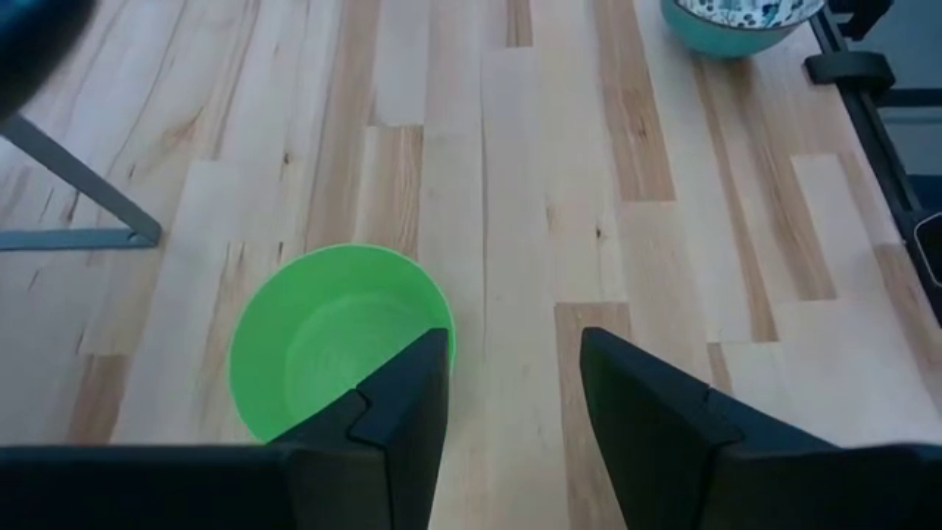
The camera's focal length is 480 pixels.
**Question:** From the wrist camera, does the plain green bowl near x=351, y=301 show up left or right of the gripper?
**Answer:** left

**Question:** Straight-line distance, gripper fingertips to the blue-and-white patterned mini bowl near x=727, y=28, in centimetres? Number only.
**Answer:** 32.4

**Question:** How far in the gripper's pointing direction does the plain green bowl near x=351, y=301 lie beyond the fingertips, in centimetres? Number only.
**Answer:** 17.9

